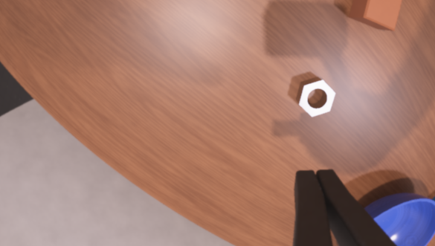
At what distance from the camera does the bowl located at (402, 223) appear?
Estimated at 22.8 centimetres.
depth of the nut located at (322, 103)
It's about 18.2 centimetres away.
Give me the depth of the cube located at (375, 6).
Estimated at 13.0 centimetres.
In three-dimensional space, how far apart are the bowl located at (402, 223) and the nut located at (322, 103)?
~20.7 centimetres
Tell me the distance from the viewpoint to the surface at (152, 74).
I'd estimate 19.4 centimetres.
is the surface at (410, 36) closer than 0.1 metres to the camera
No.
